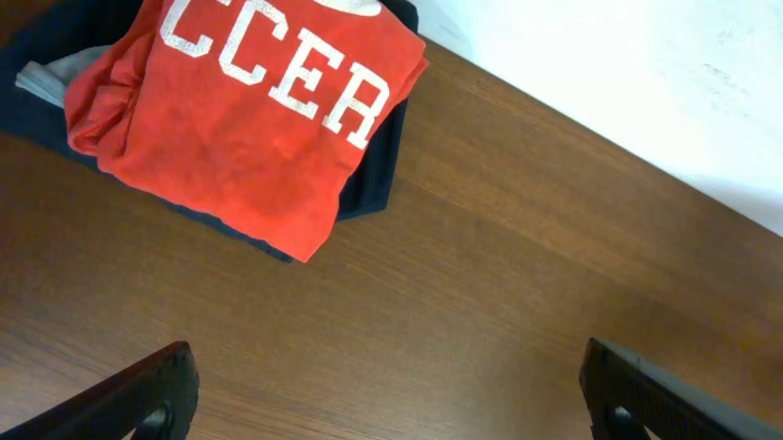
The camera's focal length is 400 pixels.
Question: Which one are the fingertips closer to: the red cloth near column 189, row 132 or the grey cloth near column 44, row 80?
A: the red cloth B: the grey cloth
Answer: A

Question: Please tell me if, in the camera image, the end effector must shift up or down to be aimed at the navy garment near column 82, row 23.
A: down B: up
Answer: B

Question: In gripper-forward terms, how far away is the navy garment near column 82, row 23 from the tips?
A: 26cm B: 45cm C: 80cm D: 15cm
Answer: A

